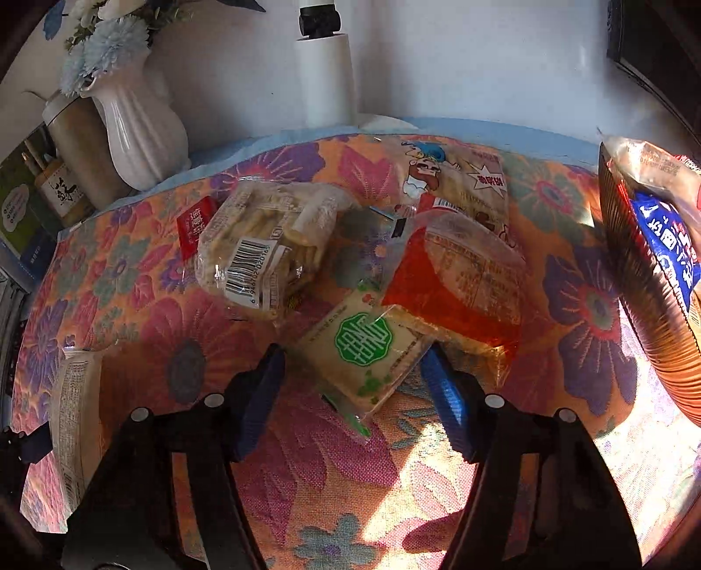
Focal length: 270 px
Question: How much distance separates the camera from the cartoon-printed packet near <456, 180>?
Answer: 132 millimetres

Question: Find the depth of point <508, 137>.
Answer: 259 millimetres

Question: Out of point <210, 484> and the round green logo near <364, 347>, which is closer in?
Answer: Point <210, 484>

Question: How far into the scene is point <412, 83>, counting from the camera?
Answer: 251 millimetres

Question: Check whether the distance from the camera to point <518, 160> exceeds 120 millimetres. (Y/N)
Answer: Y

